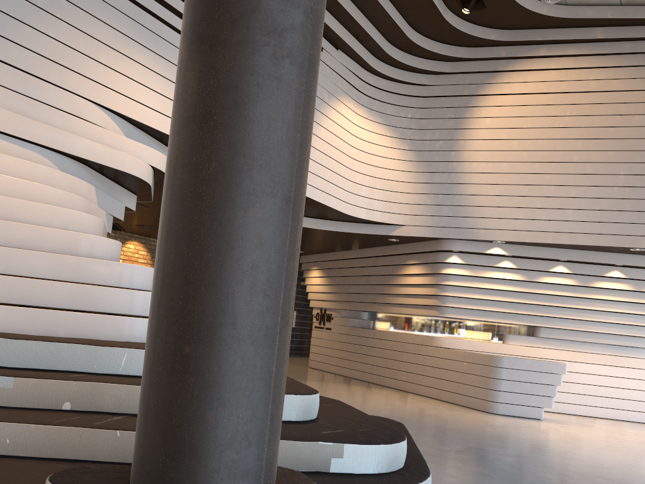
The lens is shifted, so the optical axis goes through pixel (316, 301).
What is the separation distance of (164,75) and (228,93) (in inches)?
187

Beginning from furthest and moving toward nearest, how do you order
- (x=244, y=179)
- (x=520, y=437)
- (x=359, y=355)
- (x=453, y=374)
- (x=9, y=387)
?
(x=359, y=355), (x=453, y=374), (x=520, y=437), (x=9, y=387), (x=244, y=179)

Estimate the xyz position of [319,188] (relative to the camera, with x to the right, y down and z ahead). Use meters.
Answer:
(0.05, -1.65, 8.09)

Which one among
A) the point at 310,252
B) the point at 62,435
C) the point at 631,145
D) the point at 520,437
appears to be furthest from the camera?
the point at 310,252

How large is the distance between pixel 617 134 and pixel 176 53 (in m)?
6.48

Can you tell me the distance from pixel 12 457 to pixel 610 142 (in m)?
8.71

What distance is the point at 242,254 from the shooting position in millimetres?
1316

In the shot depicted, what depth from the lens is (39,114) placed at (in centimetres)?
448

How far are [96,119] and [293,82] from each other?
418 cm

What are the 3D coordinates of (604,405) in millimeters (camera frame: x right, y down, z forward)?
(4912, 1761, 9461)

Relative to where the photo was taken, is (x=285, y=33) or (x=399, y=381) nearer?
(x=285, y=33)

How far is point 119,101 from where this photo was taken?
5111 millimetres

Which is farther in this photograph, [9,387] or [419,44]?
[419,44]

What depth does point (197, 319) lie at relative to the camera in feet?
4.27

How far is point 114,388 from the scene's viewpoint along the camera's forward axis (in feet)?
9.91

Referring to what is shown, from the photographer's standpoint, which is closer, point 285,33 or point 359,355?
point 285,33

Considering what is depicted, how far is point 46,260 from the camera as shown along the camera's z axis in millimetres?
3597

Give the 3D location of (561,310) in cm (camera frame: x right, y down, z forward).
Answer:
(413, 14, 935)

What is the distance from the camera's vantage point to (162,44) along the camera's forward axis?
216 inches

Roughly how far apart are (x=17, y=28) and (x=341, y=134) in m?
5.03

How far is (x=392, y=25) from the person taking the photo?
8.17m

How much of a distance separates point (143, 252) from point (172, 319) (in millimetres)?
10989

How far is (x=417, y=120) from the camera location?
9.26 meters
